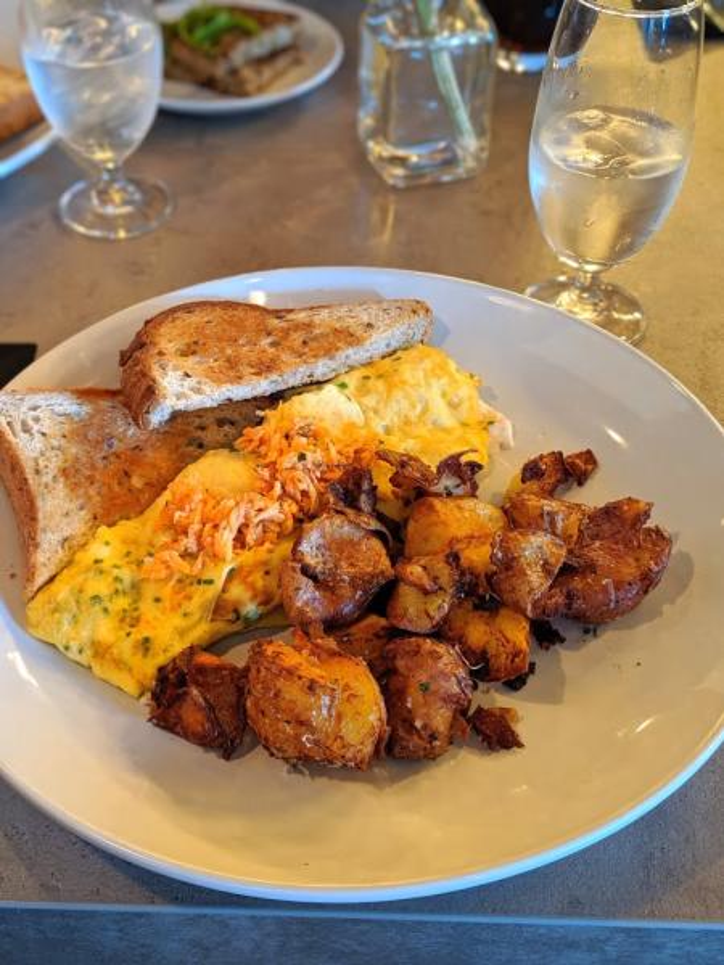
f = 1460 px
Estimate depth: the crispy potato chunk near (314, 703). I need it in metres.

0.477 metres

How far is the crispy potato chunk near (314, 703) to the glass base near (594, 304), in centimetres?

29.3 centimetres

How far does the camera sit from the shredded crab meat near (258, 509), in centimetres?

54.1 centimetres

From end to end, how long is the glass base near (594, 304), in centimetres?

5.8 centimetres

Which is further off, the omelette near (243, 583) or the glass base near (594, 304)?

the glass base

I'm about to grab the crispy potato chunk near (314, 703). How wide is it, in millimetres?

52 millimetres

